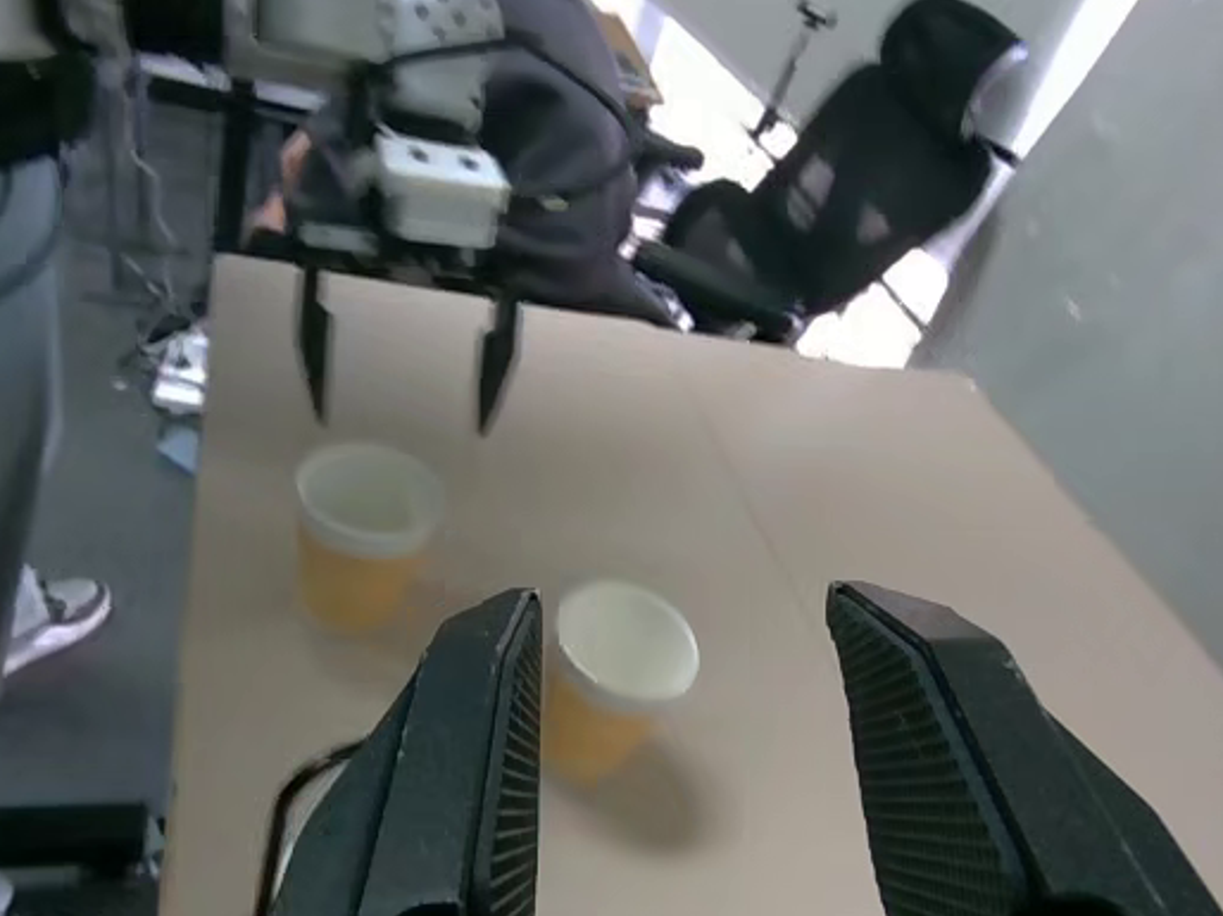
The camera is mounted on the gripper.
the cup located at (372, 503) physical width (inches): 2.4
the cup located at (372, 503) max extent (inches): 3.9
